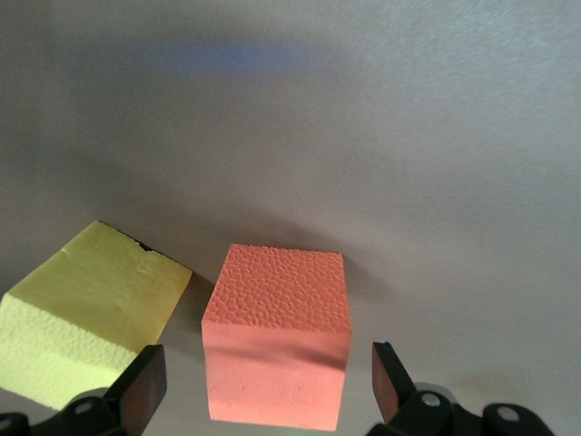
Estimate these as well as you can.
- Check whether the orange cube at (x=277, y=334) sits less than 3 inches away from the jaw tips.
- Yes.
